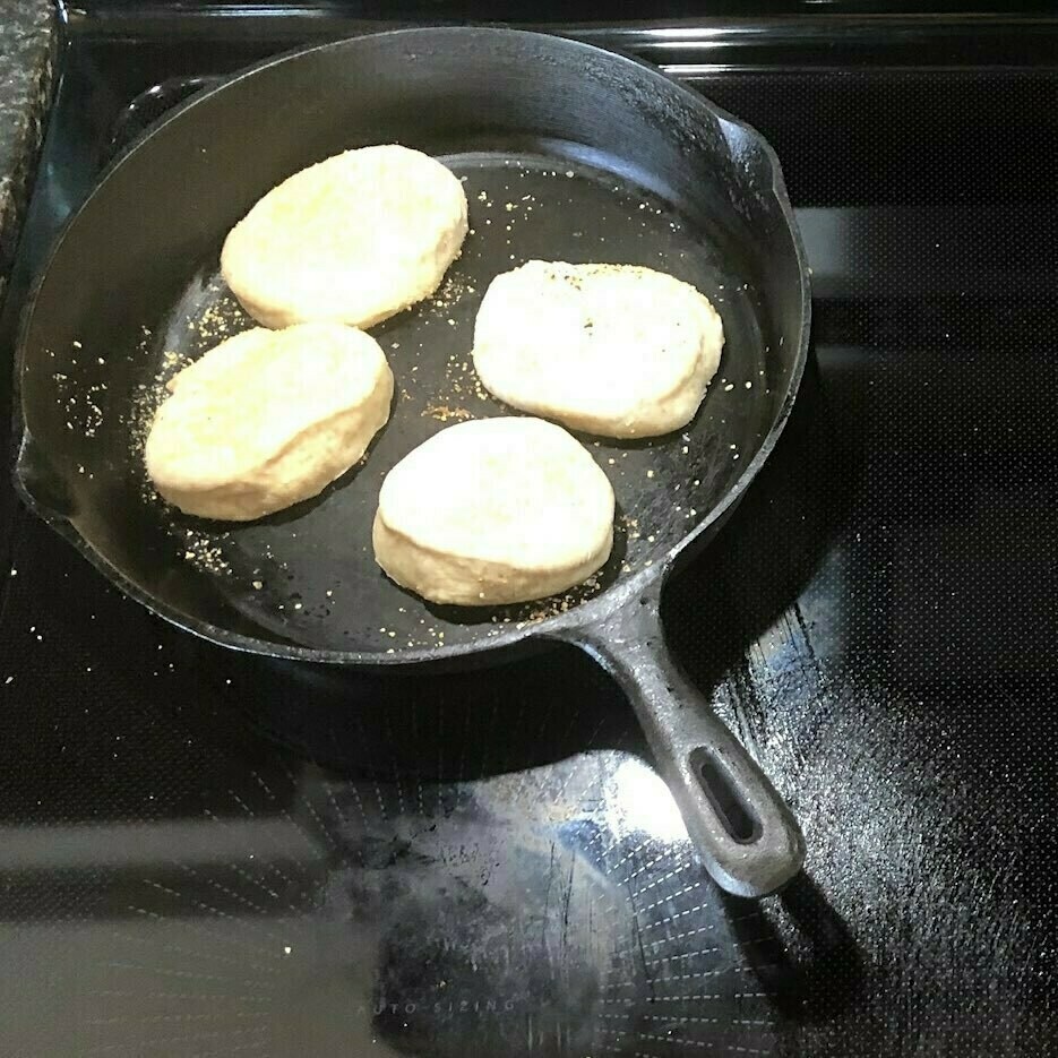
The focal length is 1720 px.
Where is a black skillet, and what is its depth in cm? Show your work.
Location: (526, 198)
Endpoints: (78, 218), (743, 490)
Size in pixels = √((743 - 78)² + (490 - 218)²) = 718 px
True size ≈ 30.3 cm
Distance = focal length · true size / size in pixels = 1720 · 30.3 / 718 = 72.6 cm
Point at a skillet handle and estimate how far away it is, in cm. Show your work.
Location: (697, 756)
Endpoints: (613, 616), (779, 887)
Size in pixels = √((779 - 613)² + (887 - 616)²) = 318 px
True size ≈ 10.5 cm
Distance = focal length · true size / size in pixels = 1720 · 10.5 / 318 = 56.8 cm
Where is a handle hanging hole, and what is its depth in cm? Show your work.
Location: (725, 798)
Endpoints: (695, 750), (753, 842)
Size in pixels = √((753 - 695)² + (842 - 750)²) = 109 px
True size ≈ 3.6 cm
Distance = focal length · true size / size in pixels = 1720 · 3.6 / 109 = 56.8 cm
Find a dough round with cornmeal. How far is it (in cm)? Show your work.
Location: (268, 419)
Endpoints: (153, 480), (384, 358)
Size in pixels = √((384 - 153)² + (480 - 358)²) = 261 px
True size ≈ 10.5 cm
Distance = focal length · true size / size in pixels = 1720 · 10.5 / 261 = 69.2 cm
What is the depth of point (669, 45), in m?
0.811
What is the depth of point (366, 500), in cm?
70.9
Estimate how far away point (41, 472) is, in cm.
65.0
